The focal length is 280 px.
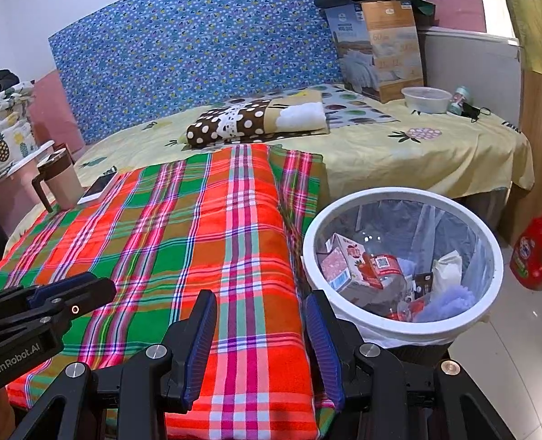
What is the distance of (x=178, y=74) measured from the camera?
904 mm

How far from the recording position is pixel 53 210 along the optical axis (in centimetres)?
37.7

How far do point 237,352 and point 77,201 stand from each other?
0.393 m

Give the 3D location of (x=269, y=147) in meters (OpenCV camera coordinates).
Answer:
(-0.002, -0.123, 0.460)

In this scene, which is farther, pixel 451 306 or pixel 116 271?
pixel 116 271

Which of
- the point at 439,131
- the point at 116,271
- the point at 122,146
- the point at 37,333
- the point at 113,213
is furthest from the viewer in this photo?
the point at 122,146

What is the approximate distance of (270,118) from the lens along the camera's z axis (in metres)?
0.585

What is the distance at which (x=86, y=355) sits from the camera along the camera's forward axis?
6.03 inches

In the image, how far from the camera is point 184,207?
296 millimetres

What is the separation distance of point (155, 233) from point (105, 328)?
117mm

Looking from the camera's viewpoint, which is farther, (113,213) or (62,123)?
(62,123)

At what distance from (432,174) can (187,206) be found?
1.486 ft

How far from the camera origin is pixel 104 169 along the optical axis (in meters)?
0.685

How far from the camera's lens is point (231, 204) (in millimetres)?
280

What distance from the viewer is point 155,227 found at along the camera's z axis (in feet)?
0.911

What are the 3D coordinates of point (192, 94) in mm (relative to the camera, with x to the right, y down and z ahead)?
(-291, -480, 960)

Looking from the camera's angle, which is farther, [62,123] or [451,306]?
[62,123]

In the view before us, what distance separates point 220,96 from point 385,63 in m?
0.605

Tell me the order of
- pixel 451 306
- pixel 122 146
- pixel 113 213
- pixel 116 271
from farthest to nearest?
pixel 122 146, pixel 113 213, pixel 116 271, pixel 451 306

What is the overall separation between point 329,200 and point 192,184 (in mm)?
246

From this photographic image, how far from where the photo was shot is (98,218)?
318 millimetres

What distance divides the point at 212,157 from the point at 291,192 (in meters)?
0.128

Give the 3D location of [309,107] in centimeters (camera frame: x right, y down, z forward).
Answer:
(8.5, -24.9, 58.2)
